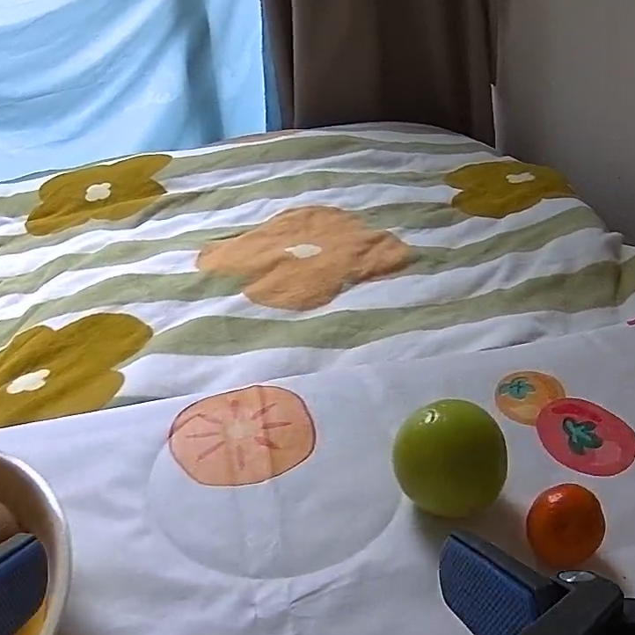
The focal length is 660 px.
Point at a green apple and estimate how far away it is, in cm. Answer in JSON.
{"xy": [452, 450], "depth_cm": 28.0}
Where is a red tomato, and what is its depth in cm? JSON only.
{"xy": [584, 434], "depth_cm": 32.7}
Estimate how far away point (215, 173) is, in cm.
112.6
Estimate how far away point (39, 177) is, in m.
1.24
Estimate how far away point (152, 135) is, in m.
1.51
